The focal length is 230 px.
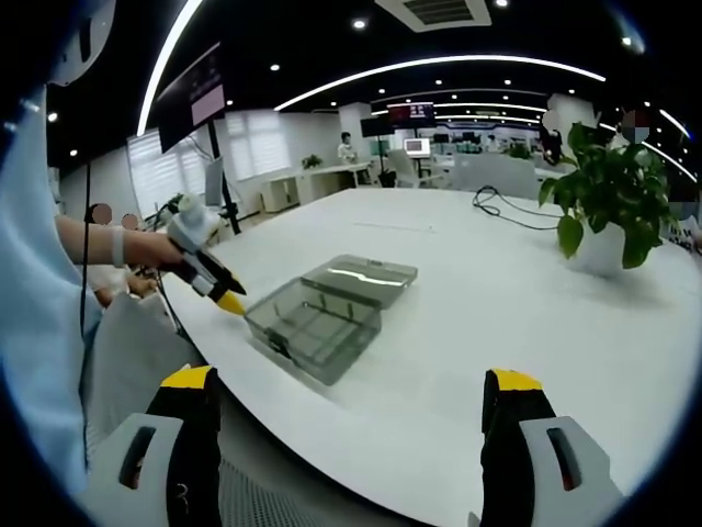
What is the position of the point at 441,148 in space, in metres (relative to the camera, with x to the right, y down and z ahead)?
(2.366, -3.162, 5.227)

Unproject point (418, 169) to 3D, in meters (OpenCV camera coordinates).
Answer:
(0.825, -1.225, 2.613)

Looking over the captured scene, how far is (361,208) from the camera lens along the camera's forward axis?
3.022 feet

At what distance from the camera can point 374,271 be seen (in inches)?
15.77

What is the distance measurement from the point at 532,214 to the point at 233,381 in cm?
95.0

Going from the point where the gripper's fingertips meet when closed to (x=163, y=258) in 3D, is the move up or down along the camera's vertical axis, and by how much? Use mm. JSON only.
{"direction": "up", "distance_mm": 76}

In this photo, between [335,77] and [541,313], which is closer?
[541,313]

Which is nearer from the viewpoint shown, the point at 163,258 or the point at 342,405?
the point at 342,405

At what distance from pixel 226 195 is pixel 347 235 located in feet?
2.415

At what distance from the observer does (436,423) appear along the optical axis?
0.175 m

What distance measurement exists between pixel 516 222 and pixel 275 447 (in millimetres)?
788

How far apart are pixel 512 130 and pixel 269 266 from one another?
6443 mm

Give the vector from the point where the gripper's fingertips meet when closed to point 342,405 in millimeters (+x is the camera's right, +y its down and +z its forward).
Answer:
(-13, 81, 86)

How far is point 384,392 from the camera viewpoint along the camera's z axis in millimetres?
220

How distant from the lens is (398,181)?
7.907ft

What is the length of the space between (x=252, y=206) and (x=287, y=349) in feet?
17.220

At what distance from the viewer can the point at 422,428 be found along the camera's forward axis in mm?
173

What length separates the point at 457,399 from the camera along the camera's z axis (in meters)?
0.193

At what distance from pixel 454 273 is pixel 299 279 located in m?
0.275

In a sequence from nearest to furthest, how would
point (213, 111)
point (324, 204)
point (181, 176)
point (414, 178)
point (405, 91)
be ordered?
point (213, 111)
point (324, 204)
point (414, 178)
point (181, 176)
point (405, 91)

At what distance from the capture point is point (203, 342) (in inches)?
12.67

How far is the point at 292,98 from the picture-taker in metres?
4.221

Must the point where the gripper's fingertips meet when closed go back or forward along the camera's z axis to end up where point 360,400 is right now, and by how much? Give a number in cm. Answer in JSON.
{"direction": "forward", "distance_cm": 9.0}

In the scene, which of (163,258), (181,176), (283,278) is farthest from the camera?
(181,176)

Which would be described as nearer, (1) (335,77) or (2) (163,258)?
(2) (163,258)

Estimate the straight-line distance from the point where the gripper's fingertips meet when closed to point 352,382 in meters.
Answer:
0.131

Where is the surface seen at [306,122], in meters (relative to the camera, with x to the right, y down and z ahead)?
(-1.200, -3.873, 5.206)
